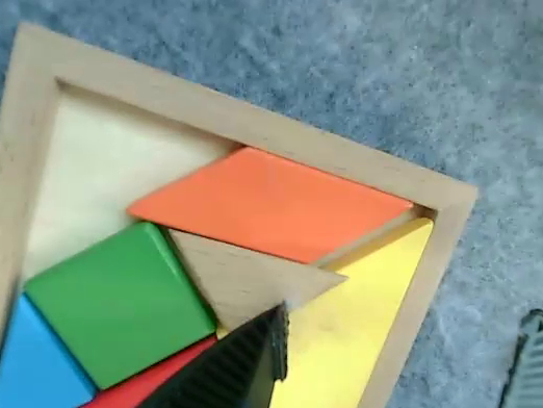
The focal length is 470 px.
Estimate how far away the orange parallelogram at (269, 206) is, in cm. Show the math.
Physical span ≈ 2.5 cm
Opposite edges: (258, 250), (283, 158)
Span in the image = √((283 - 258)² + (250 - 158)²) = 95 px
Distance from the camera = focal length · physical span / span in the image = 470 · 2.5 / 95 = 12.4 cm
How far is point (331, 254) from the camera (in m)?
0.132
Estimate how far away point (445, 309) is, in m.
0.152
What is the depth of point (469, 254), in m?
0.148
